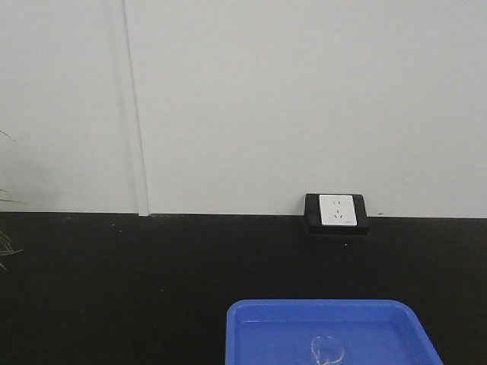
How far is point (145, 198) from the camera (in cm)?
99.7
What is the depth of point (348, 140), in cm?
92.7
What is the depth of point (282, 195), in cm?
99.4
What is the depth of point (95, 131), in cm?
94.2
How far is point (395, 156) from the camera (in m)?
0.948
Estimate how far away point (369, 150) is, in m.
0.939
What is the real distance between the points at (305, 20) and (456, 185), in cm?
57.4
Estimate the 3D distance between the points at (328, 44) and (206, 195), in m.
0.480
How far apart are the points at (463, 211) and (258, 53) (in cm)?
68.3
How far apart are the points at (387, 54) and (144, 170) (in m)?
0.647
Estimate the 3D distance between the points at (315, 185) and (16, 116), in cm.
76.7
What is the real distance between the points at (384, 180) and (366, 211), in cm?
9.3
